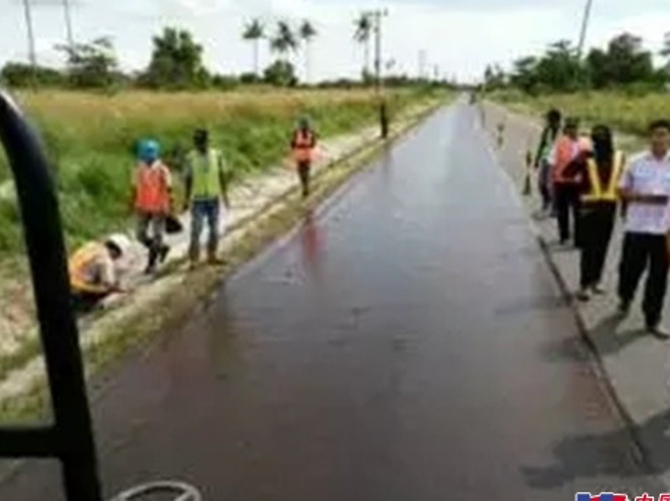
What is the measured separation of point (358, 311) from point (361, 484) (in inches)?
199

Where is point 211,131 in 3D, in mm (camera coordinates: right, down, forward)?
(-3271, -3175, 29960)

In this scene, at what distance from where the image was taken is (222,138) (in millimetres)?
28422

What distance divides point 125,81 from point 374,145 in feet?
93.7

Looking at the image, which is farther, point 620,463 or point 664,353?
point 664,353

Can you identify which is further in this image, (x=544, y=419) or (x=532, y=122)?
(x=532, y=122)

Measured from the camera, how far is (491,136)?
156 feet

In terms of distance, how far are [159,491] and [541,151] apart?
15.7 m

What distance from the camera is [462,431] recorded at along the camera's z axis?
6843 millimetres

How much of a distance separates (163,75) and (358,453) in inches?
2896

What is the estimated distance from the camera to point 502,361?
865 cm

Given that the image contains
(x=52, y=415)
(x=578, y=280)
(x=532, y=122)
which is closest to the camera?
(x=52, y=415)

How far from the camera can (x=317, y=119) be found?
159 feet

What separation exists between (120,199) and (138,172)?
4.54 metres

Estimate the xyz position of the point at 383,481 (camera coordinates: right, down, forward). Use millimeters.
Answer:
(257, 1227, 5995)

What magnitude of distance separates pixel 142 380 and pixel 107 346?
1.13 meters

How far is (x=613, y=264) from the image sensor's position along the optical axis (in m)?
12.9

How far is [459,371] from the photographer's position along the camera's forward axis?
330 inches

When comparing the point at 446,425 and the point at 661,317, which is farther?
the point at 661,317

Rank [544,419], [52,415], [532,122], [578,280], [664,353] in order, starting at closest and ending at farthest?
[52,415] < [544,419] < [664,353] < [578,280] < [532,122]

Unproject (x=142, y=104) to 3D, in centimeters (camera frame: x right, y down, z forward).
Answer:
(-652, -496, 3837)

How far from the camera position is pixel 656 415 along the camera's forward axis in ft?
22.9

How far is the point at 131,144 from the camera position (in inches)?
936
